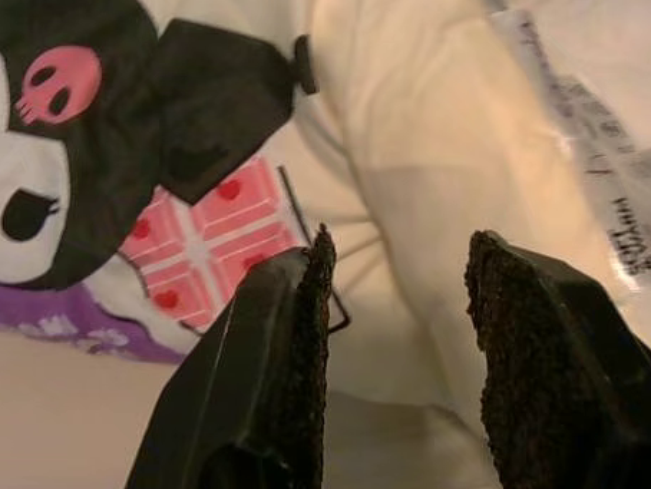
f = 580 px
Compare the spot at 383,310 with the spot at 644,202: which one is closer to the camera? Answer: the spot at 644,202
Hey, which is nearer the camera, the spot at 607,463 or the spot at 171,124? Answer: the spot at 607,463
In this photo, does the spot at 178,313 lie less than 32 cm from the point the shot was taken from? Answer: yes
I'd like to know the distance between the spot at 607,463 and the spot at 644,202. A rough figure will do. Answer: 16 cm
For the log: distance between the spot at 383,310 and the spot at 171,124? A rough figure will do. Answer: 11 cm
